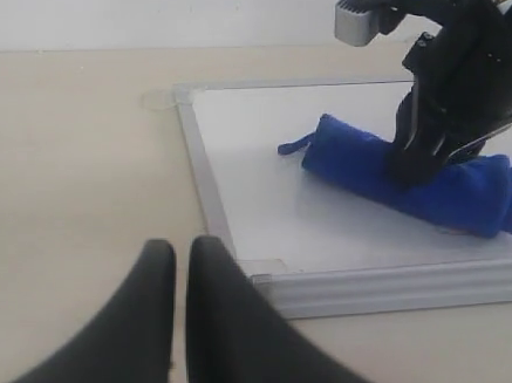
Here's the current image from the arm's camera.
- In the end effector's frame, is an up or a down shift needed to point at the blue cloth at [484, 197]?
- Down.
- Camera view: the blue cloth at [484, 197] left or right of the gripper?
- Right.
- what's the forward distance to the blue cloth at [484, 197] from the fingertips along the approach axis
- 25.6 cm.
